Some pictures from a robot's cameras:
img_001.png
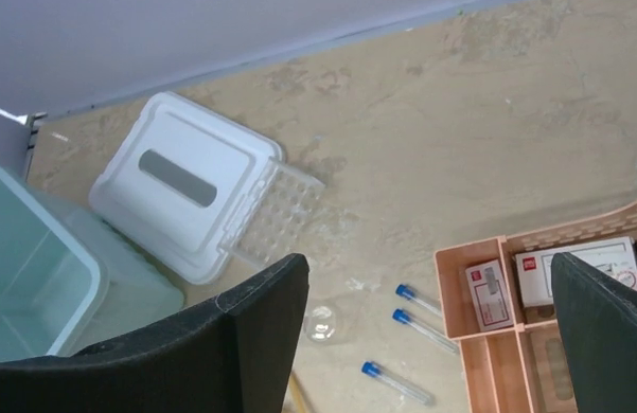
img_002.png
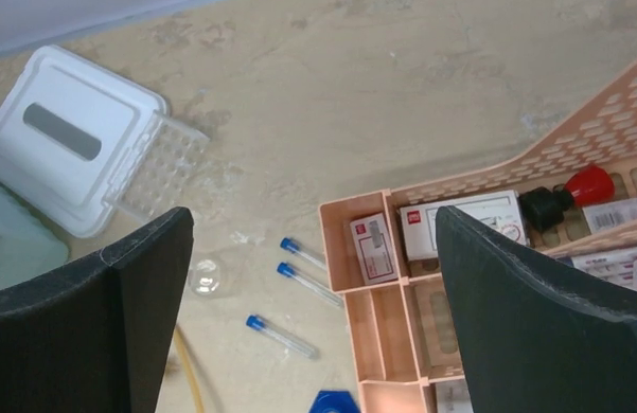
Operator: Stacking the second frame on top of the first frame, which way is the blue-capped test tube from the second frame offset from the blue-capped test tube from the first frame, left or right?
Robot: Left.
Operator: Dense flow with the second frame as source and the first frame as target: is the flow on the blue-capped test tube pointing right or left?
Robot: Right.
